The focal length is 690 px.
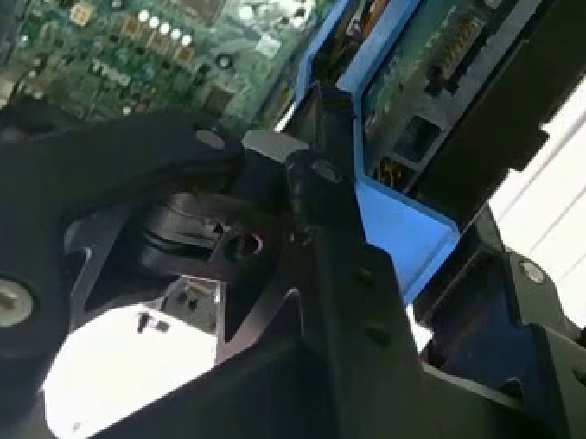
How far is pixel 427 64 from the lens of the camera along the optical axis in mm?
120

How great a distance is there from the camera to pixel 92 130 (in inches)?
3.86

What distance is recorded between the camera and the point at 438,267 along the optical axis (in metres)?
0.121

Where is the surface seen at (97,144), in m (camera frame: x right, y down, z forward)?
(-0.027, -0.010, 0.096)

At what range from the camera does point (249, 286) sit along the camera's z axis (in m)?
0.108

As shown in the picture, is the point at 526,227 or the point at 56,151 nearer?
the point at 56,151

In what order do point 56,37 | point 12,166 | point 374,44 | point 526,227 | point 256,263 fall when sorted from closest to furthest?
point 12,166 → point 256,263 → point 374,44 → point 56,37 → point 526,227

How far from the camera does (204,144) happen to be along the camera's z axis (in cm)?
10.9

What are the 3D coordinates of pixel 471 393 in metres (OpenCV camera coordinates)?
(0.023, 0.023, 0.089)

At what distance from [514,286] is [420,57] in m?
0.044

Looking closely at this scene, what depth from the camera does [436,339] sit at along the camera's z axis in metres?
0.127

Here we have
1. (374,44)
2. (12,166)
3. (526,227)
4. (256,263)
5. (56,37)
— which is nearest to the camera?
(12,166)

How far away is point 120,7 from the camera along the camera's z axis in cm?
43.3

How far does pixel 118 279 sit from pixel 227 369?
0.108 feet

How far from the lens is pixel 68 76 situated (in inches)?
18.23

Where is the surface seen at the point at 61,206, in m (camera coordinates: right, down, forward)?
(-0.027, -0.002, 0.083)

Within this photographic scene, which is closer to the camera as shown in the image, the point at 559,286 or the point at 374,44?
the point at 374,44

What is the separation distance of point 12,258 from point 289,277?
0.117 ft

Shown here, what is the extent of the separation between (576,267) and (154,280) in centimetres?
50.4

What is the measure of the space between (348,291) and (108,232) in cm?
3.5

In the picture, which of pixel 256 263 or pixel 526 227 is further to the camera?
pixel 526 227

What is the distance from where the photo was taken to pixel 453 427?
0.082 meters

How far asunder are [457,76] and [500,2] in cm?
1.4
